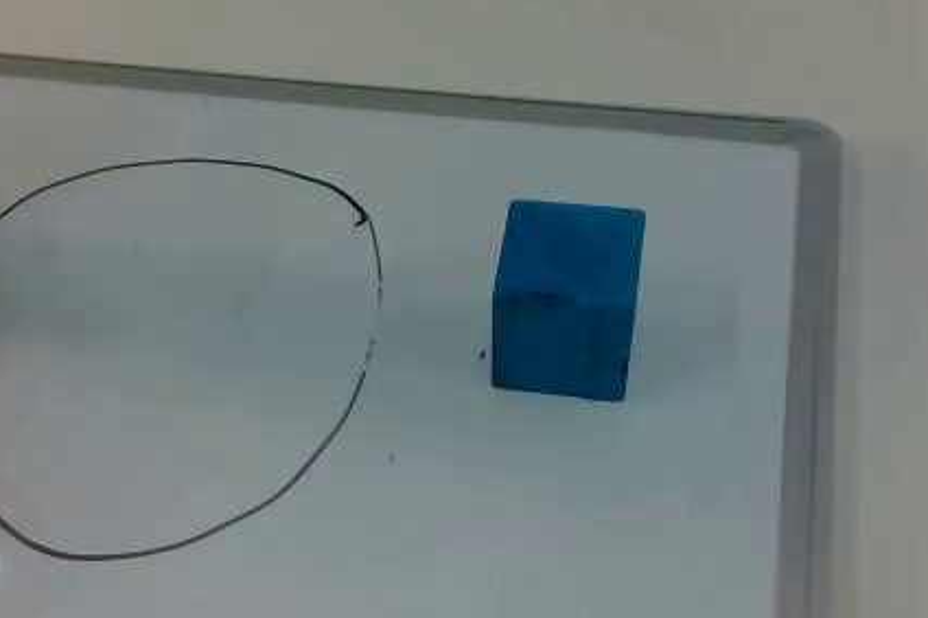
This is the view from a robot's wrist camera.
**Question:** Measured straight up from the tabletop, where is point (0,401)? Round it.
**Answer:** 0.00 meters.

